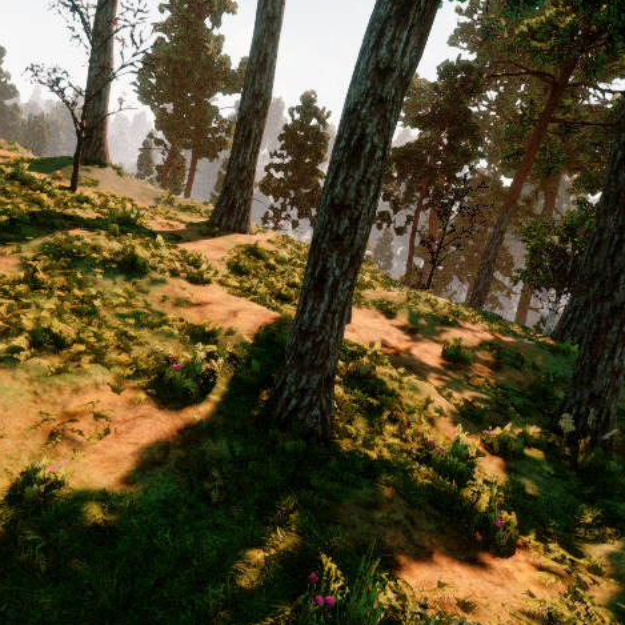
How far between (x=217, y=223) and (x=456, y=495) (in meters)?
12.2

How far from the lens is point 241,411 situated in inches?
211

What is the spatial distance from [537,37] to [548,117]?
5.60m

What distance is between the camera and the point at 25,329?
5.20 metres

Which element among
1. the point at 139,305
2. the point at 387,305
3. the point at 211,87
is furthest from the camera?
the point at 211,87

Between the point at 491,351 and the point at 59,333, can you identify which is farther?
the point at 491,351

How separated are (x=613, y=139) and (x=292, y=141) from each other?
33482 millimetres

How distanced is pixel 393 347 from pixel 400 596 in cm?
700

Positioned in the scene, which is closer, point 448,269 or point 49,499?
point 49,499

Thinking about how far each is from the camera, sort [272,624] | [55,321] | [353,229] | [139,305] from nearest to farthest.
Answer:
[272,624] < [353,229] < [55,321] < [139,305]

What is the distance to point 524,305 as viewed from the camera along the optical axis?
199 feet

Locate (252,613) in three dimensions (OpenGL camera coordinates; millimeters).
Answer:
(-404, -1912, -2932)

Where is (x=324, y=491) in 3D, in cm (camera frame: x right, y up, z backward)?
(9, -170, -435)

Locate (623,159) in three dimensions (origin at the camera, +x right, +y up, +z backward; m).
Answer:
(8.96, 4.53, -12.84)

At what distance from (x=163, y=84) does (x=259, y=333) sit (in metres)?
52.4

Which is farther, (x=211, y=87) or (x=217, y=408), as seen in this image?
(x=211, y=87)

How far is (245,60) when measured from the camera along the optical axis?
48.4 meters

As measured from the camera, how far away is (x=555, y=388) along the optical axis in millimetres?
9864

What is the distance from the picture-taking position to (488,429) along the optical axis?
7098mm

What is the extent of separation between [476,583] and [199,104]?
5701 cm

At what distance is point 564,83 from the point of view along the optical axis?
27.0 meters

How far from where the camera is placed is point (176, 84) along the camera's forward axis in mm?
49381

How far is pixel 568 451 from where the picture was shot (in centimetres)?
690
